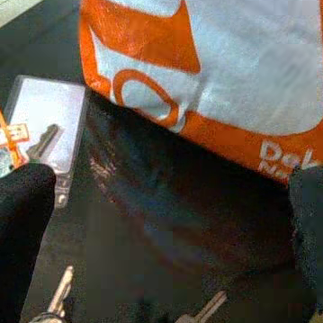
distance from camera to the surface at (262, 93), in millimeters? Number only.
200
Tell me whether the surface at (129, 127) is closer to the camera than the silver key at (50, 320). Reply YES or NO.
NO
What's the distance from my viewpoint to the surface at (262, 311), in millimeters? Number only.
243
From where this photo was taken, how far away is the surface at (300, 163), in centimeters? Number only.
22.6
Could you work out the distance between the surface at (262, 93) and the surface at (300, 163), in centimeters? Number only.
5.6
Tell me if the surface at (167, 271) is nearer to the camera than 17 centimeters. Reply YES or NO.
NO
